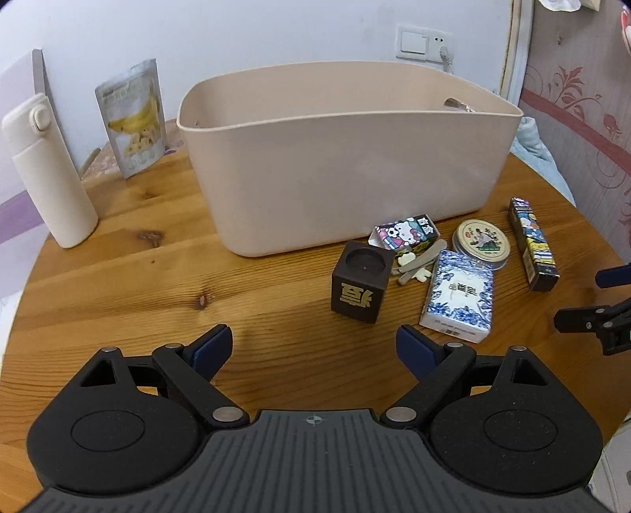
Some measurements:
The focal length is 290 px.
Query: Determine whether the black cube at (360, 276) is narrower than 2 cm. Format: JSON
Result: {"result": false}
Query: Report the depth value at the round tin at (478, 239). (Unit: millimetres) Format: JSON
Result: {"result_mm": 223}
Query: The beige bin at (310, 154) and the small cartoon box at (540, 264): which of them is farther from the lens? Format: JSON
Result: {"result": "small cartoon box"}
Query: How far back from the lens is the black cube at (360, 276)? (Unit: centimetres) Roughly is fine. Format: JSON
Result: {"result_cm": 17}
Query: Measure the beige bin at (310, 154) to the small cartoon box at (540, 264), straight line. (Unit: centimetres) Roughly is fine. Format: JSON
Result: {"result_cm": 21}
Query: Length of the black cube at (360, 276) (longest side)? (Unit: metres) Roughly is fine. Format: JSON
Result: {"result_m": 0.05}
